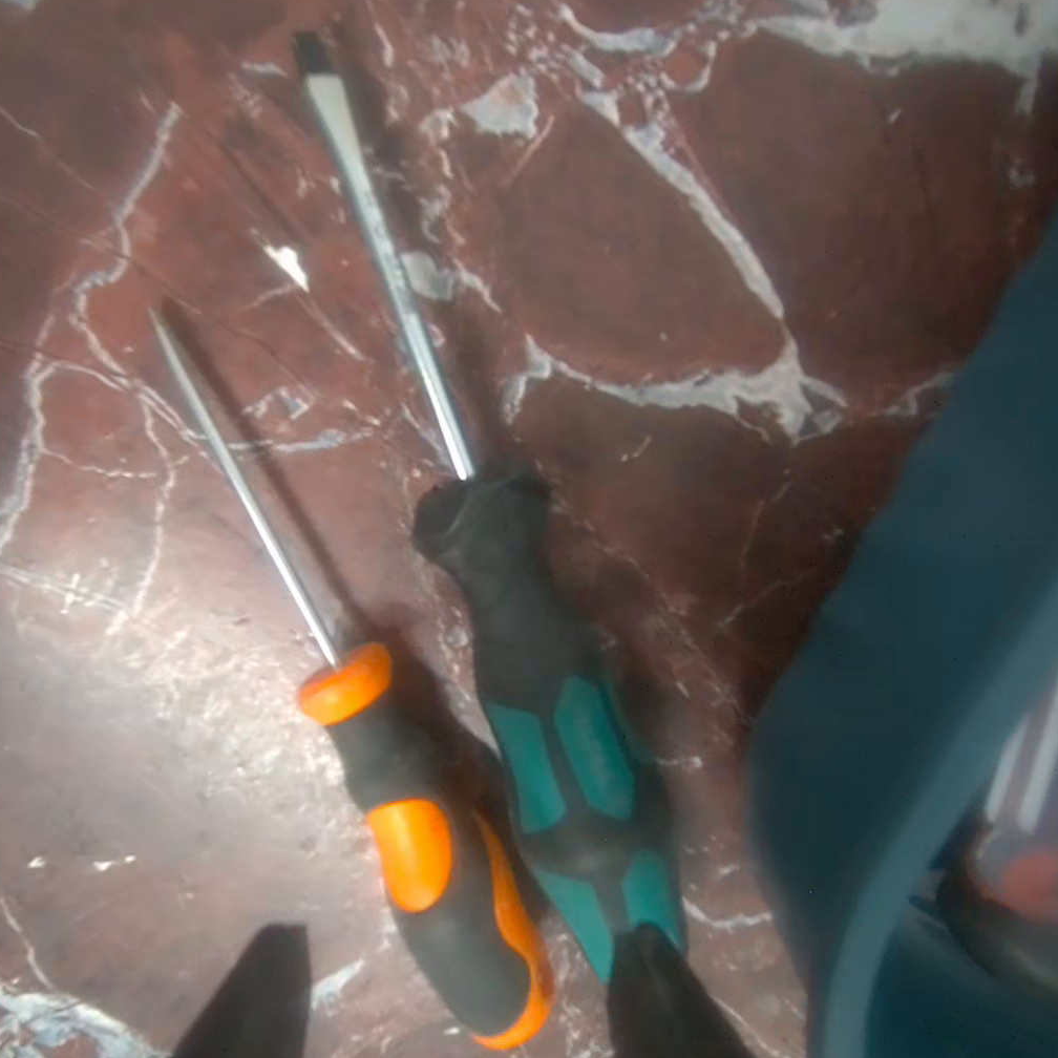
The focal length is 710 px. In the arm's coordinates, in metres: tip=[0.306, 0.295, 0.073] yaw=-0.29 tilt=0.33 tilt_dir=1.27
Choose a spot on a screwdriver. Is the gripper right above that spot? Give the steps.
Screwdriver: at (588, 799)
Going straight down, the gripper lands at: (460, 812)
Error right in the image ≈ 0.023 m
Error up in the image ≈ 0.008 m
Image right, in the arm's axes = (cos(yaw), sin(yaw)) = (cos(-0.29), sin(-0.29)) = (0.958, -0.286)
Image up, in the arm's axes = (-sin(yaw), cos(yaw)) = (0.286, 0.958)
Move = error right * image right + error up * image up = 0.023 * (0.958, -0.286) + 0.008 * (0.286, 0.958) = (0.024, 0.001) m
Goal = tip + move = (0.306, 0.295) + (0.024, 0.001) = (0.330, 0.296) m
Distance to move = sqrt(0.024^2 + 0.001^2) = 0.024 m
Lined up (within 0.02 m)? 0.024 >= 0.02, so no
